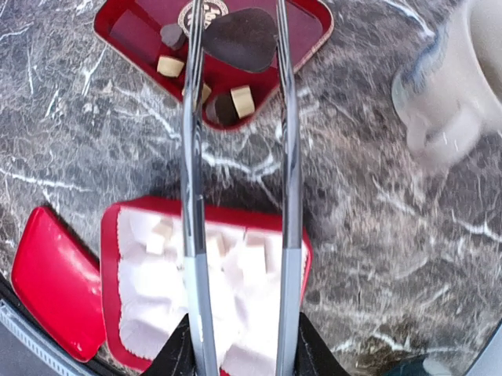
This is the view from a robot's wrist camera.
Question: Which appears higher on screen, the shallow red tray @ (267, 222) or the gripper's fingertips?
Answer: The shallow red tray @ (267, 222).

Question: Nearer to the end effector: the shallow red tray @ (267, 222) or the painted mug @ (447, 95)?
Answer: The shallow red tray.

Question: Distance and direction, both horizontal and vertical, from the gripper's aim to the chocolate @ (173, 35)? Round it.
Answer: 3 inches to the left; 5 inches up.

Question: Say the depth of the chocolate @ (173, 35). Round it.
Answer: 9 inches.

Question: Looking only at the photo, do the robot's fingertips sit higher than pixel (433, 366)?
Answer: Yes.

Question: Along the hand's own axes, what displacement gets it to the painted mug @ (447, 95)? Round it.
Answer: 5 inches to the right; 3 inches up; 3 inches forward.

